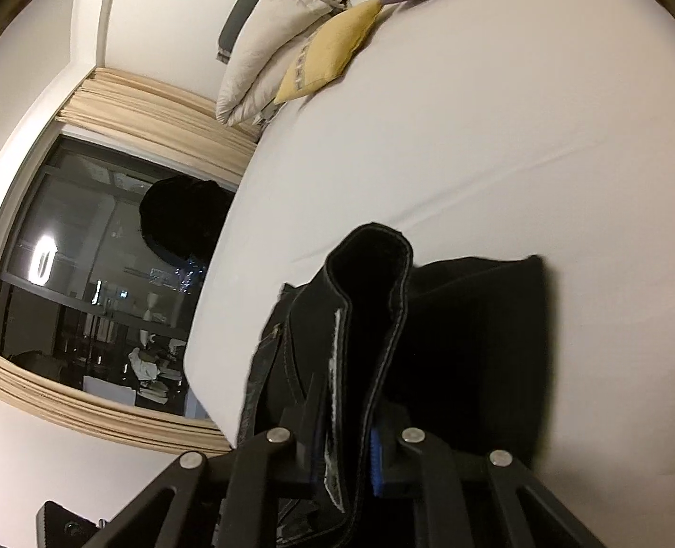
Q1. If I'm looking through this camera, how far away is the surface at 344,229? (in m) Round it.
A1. Maybe 0.4 meters.

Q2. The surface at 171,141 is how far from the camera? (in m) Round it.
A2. It's about 2.1 meters away.

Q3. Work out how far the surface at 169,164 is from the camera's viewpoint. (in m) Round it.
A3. Roughly 2.2 meters.

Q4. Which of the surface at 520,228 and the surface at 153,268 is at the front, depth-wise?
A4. The surface at 520,228, by the look of it.

